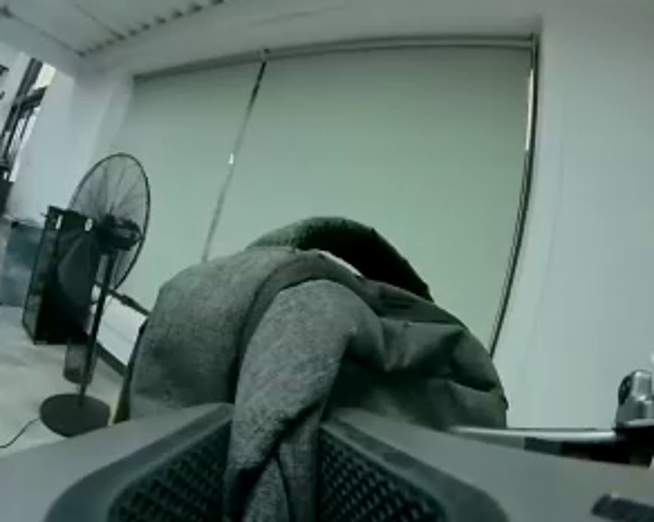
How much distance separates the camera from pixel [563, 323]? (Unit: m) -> ~1.34 meters
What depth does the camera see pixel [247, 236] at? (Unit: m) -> ~2.43 meters
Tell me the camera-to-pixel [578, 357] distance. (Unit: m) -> ~1.27 meters
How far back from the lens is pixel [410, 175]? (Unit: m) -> ~2.07 meters
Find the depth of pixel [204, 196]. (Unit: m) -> ~2.66 meters
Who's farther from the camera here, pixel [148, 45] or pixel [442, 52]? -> Pixel [148, 45]
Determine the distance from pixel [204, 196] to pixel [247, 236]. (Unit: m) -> ~0.61 meters
